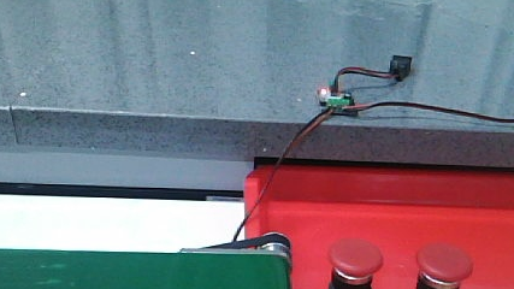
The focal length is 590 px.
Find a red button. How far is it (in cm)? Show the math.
Pixel: (355, 258)
Endpoints: (329, 258), (382, 258)
Apparent size = 382 − 329 = 53 px
Physical size ≈ 3.7 cm
Distance from the camera = focal length × physical size / apparent size = 590 × 3.7 / 53 = 41.2 cm
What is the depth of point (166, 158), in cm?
57.9
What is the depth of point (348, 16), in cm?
83.8
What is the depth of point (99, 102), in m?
0.553
